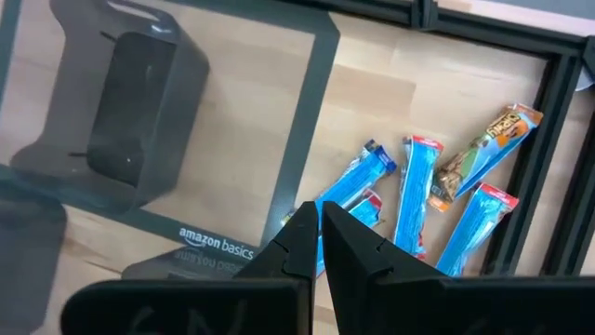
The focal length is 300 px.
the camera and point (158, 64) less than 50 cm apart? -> yes
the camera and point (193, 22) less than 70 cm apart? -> yes
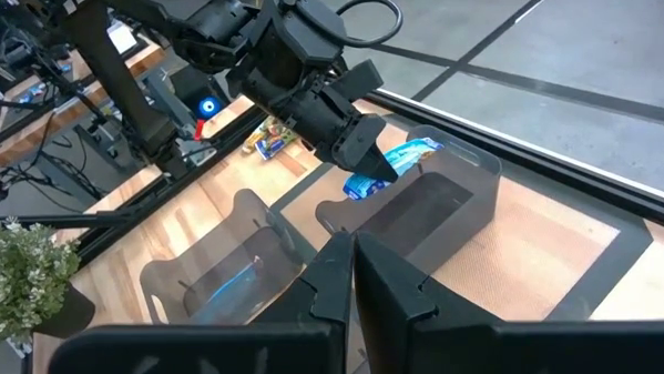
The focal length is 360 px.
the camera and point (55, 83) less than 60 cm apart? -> no
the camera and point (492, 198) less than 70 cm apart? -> yes
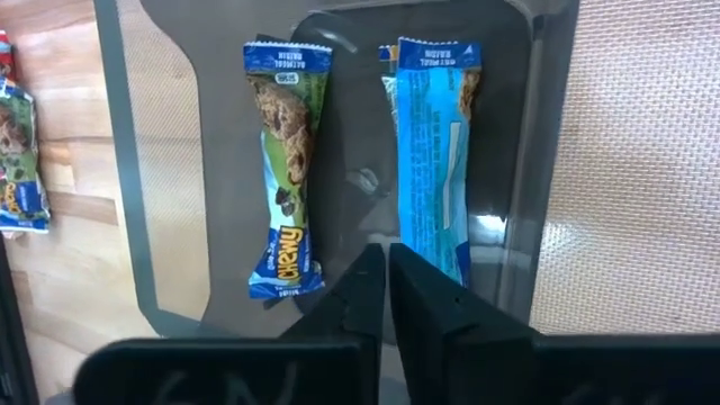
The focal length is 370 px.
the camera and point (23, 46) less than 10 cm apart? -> no
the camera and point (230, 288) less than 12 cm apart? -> no
